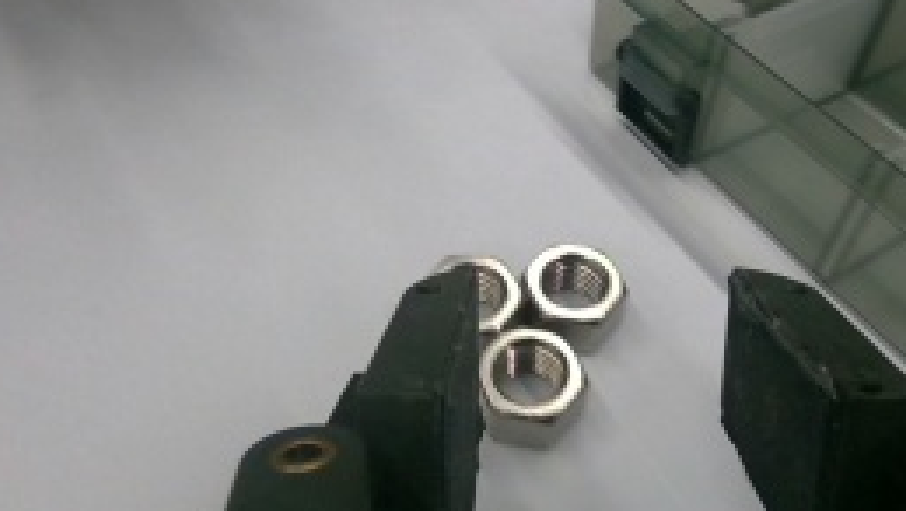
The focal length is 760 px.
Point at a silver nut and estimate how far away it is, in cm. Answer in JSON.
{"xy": [529, 362], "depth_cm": 16.0}
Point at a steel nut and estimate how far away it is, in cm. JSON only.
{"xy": [498, 288], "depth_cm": 16.7}
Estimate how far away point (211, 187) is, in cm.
19.3
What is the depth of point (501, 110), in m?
0.217
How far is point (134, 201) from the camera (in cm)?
18.9
